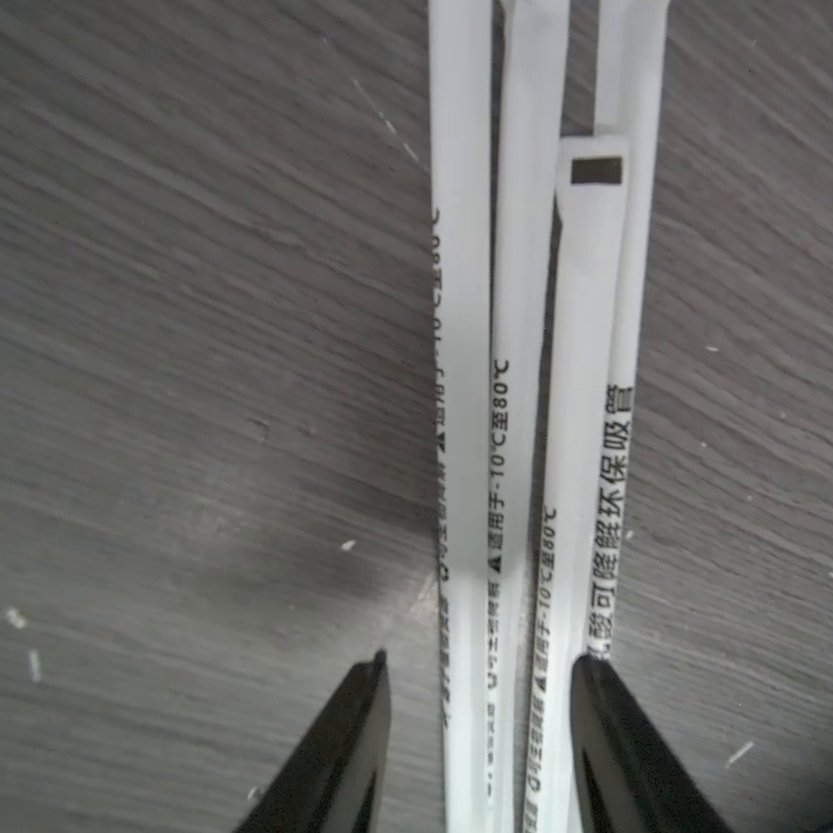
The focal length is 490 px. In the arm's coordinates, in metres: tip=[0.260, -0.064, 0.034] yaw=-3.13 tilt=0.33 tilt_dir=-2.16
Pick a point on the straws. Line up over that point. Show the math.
Straws: at (523, 301)
Where the gripper would land: (452, 632)
Offset right in the image ≈ 0.015 m
Offset up in the image ≈ 0.071 m
Image right, in the arm's axes = (cos(yaw), sin(yaw)) = (cos(-3.13), sin(-3.13)) = (-1.000, -0.012)
Image up, in the arm's axes = (-sin(yaw), cos(yaw)) = (0.012, -1.000)
Move = offset right × image right + offset up × image up = 0.015 × (-1.000, -0.012) + 0.071 × (0.012, -1.000) = (-0.014, -0.071) m
Goal = tip + move = (0.260, -0.064) + (-0.014, -0.071) = (0.246, -0.135) m
Distance to move = √((-0.014)² + (-0.071)²) = 0.072 m
Lined up already (within 0.02 m)? 0.072 ≥ 0.02, so no
